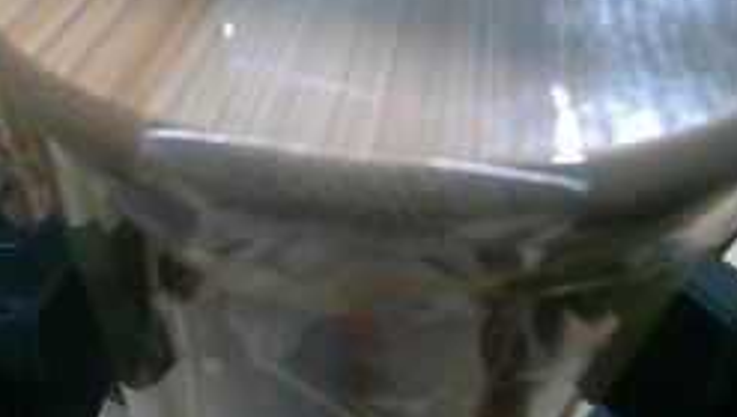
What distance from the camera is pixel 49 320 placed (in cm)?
6.5

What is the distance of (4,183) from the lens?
0.198 meters

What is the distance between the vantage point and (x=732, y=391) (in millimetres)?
73

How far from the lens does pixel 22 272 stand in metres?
0.069

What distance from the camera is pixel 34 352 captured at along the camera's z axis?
0.063m
